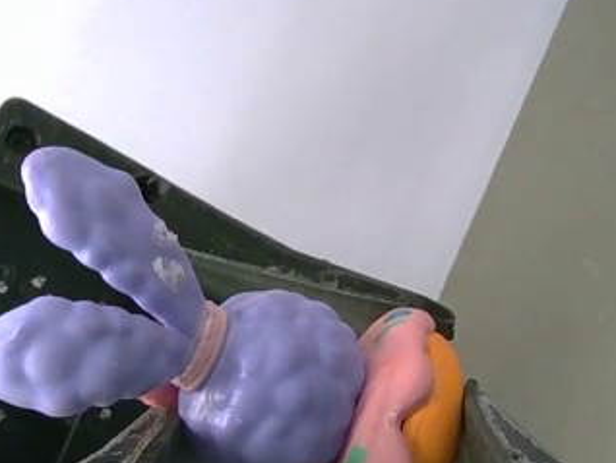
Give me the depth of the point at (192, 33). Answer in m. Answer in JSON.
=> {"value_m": 0.813}
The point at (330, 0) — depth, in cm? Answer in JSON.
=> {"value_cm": 84.5}
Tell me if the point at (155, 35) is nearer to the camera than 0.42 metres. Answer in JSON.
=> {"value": false}
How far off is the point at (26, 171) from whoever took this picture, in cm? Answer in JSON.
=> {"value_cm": 12.4}
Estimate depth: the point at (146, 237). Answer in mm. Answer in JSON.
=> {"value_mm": 124}
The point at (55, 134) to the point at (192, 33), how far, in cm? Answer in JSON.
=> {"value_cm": 64.5}
